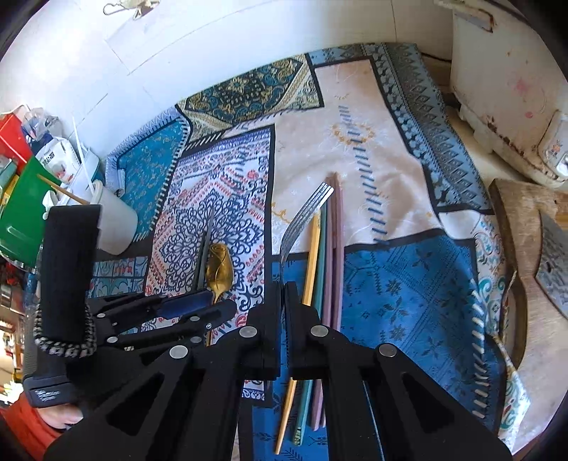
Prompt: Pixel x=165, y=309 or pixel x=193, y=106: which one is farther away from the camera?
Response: Pixel x=193, y=106 sits farther back.

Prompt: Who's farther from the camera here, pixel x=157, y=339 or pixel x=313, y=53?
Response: Pixel x=313, y=53, I'd say.

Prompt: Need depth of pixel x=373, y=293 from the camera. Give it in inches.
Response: Maybe 6 inches.

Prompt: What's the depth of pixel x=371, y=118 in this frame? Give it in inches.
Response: Maybe 9 inches.

